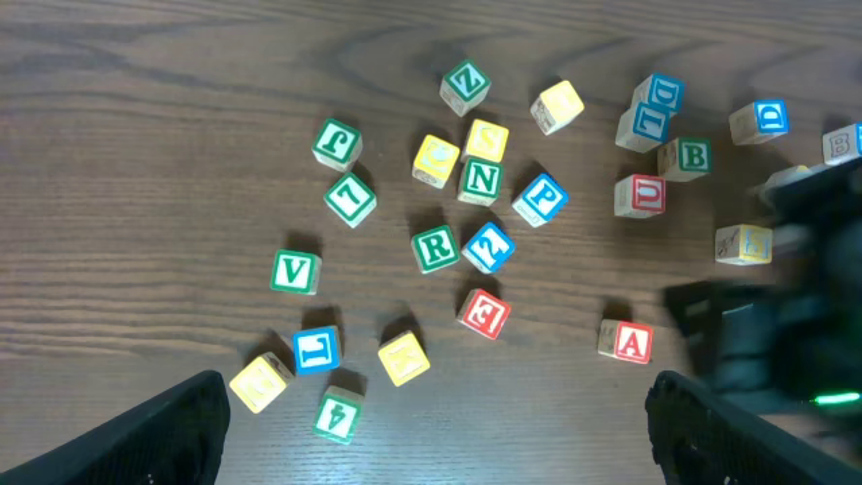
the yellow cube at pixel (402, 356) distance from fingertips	10 inches
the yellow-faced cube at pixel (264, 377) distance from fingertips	10 inches
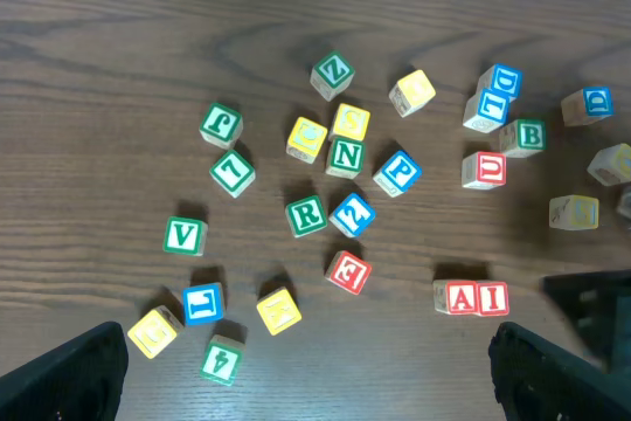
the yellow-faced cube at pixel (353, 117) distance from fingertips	12 inches
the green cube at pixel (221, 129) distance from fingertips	11 inches
